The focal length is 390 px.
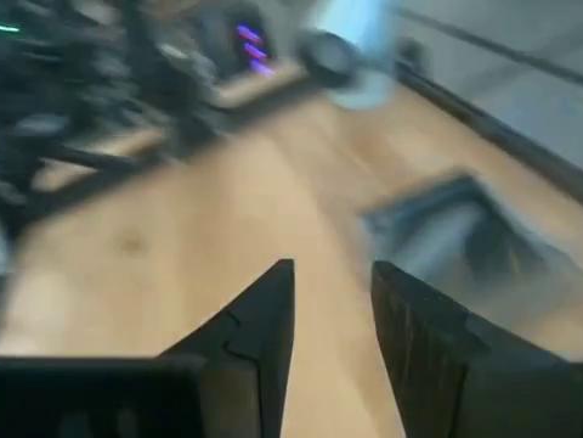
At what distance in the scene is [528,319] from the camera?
1.100 ft

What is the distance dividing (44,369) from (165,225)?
0.59 metres

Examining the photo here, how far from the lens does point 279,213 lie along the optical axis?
0.54 meters

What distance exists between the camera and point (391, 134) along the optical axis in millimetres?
580

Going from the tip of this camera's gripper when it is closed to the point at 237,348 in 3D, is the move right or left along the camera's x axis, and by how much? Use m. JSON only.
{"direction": "left", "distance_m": 0.021}

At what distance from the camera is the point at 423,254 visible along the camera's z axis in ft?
1.26

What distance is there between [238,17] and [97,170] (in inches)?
95.21

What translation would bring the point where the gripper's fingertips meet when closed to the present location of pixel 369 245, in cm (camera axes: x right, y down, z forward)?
(6.6, 0.7, 28.2)

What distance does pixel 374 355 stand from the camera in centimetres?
35.5

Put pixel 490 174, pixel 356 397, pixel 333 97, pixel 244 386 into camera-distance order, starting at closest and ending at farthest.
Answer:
pixel 244 386 → pixel 356 397 → pixel 490 174 → pixel 333 97

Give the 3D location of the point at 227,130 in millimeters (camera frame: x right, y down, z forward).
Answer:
(-120, -165, 740)

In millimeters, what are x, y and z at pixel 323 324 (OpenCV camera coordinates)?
(32, 106, 395)

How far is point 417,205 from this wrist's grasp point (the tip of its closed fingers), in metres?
0.31

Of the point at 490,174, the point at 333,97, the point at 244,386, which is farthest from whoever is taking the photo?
the point at 333,97

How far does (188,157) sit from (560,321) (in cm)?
61.0

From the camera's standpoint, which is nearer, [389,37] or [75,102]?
[75,102]

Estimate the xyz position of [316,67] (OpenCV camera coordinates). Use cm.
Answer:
(4.0, -24.1, 62.4)

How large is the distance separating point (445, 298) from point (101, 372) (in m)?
0.07

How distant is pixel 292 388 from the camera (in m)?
0.36

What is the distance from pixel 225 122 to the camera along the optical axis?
0.74 metres

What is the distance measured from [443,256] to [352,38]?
1.092ft

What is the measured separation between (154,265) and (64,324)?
134 mm

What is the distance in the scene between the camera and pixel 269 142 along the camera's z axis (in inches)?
26.41

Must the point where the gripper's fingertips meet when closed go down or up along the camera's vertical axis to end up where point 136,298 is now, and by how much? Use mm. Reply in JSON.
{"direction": "down", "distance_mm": 84}

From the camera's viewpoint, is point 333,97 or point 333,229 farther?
point 333,97

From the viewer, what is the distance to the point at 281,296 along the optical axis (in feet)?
0.26
